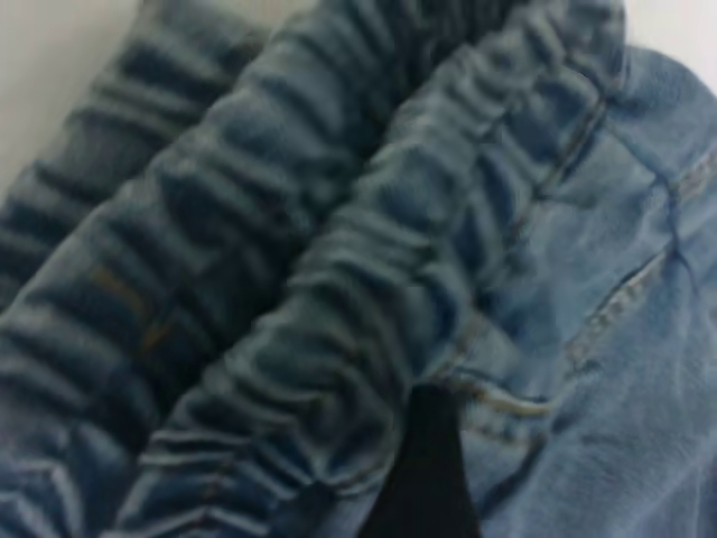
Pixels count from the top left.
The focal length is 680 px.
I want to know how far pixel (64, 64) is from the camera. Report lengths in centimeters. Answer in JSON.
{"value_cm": 20.2}
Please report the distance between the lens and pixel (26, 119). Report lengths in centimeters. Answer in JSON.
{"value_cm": 19.9}
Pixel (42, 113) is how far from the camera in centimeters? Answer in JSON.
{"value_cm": 20.1}
